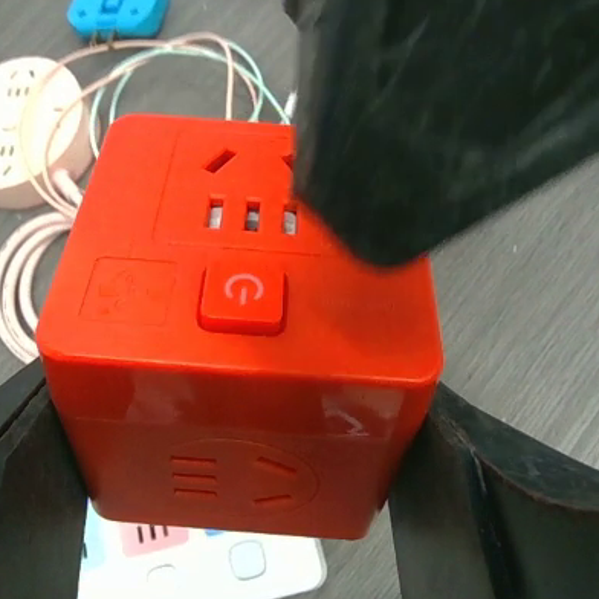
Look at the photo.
Would you need to add to the white power strip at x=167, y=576's x-coordinate to reach the centre's x?
yes

When painting this scene from back to front, would the plug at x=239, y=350 be painted after the white power strip?
yes

Where would you grab the white power strip, its left or right side, to pull it in toward the middle of the image?
right

In a camera coordinate system whose z axis points into the scene, would the white power strip sit at a lower z than the plug?
no

